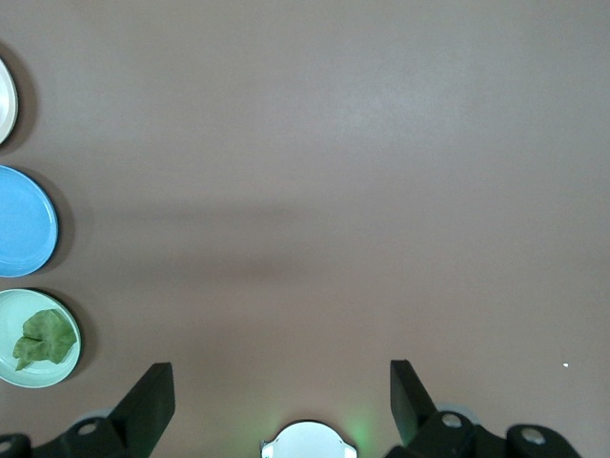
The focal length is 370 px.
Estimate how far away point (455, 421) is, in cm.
10.2
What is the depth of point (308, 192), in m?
0.623
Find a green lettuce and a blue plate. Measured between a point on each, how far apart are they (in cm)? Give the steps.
Green lettuce: pixel (48, 339), depth ~ 67.6 cm
Blue plate: pixel (29, 218), depth ~ 63.9 cm
Offset in the image plane ~ 22.1 cm
Depth offset = 67.6 - 63.9 = 3.7 cm
Distance = sqrt(offset in the image plane**2 + depth offset**2) = sqrt(22.1**2 + 3.7**2) = 22.4 cm
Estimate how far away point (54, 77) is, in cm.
59.4
